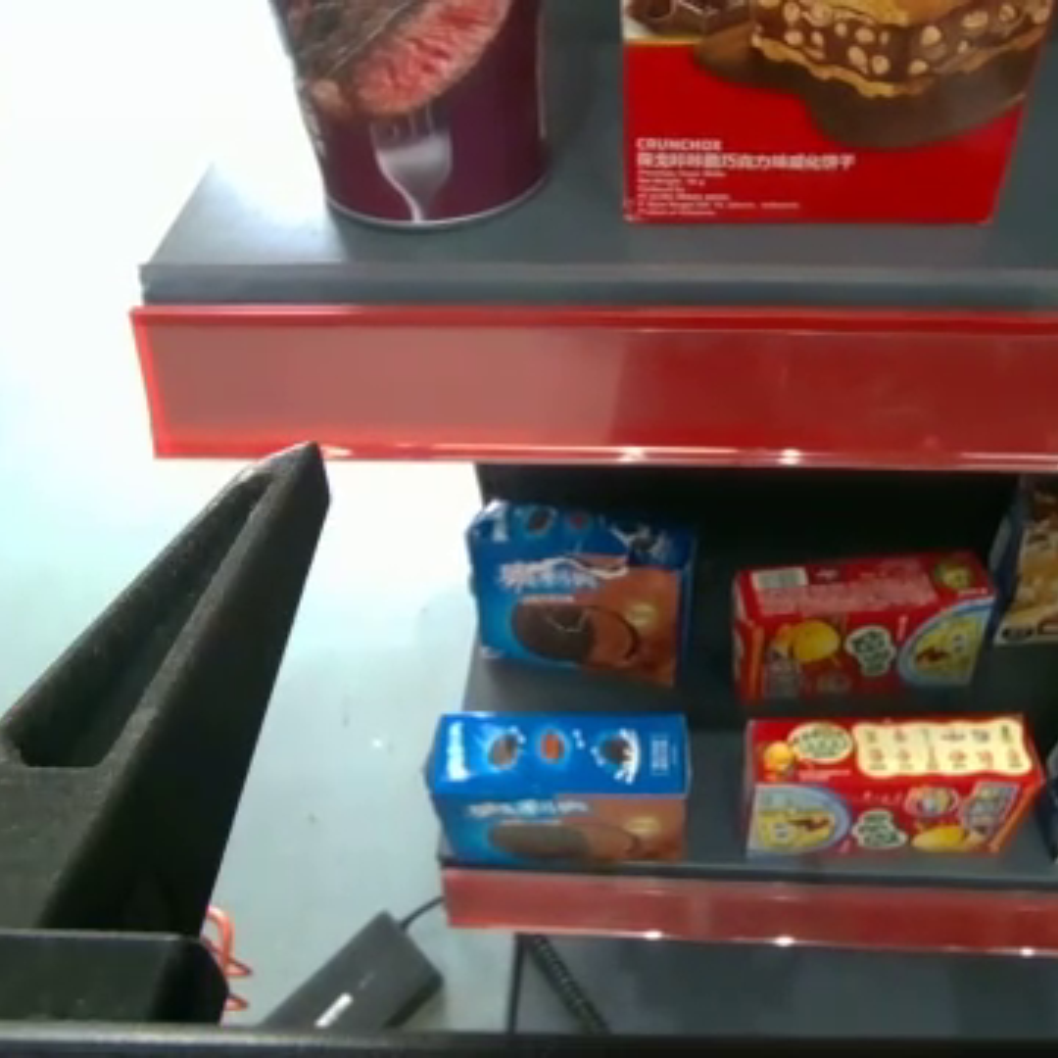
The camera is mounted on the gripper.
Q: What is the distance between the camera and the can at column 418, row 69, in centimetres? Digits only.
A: 22.7
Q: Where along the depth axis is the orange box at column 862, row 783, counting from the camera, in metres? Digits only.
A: 0.498
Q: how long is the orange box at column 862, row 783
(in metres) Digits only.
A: 0.151
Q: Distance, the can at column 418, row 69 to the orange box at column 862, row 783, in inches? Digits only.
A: 15.7
